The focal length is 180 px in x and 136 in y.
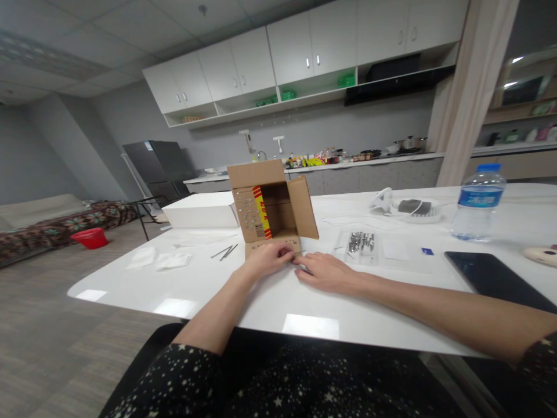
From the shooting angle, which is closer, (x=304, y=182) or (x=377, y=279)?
(x=377, y=279)

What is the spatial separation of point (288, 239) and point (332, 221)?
0.237 meters

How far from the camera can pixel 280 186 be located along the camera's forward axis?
24.60 inches

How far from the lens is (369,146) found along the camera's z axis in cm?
236.3

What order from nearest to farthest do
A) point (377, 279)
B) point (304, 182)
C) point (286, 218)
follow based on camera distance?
point (377, 279)
point (304, 182)
point (286, 218)

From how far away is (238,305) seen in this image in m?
0.308

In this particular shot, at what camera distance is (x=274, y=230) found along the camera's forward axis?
0.612 metres

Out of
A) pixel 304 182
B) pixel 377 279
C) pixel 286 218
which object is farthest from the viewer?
pixel 286 218

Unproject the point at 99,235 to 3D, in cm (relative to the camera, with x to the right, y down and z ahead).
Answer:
(-256.4, 50.9, 265.8)

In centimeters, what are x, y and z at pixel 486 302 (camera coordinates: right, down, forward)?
(25.6, 15.4, 21.6)

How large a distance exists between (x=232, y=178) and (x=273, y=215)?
22.0 centimetres

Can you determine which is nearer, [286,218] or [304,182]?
[304,182]

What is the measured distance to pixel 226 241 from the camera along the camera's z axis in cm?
63.0

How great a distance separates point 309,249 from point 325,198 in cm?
47.2

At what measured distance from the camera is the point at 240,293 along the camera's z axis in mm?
319

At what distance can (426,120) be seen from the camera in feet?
6.771

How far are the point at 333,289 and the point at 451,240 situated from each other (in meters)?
0.369

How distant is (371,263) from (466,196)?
0.965 ft

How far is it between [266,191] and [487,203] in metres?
0.549

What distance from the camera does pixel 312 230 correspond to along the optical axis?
16.89 inches

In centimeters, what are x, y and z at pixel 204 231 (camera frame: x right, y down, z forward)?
(-30.8, 12.9, 76.9)

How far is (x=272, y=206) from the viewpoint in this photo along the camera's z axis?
62.8 centimetres
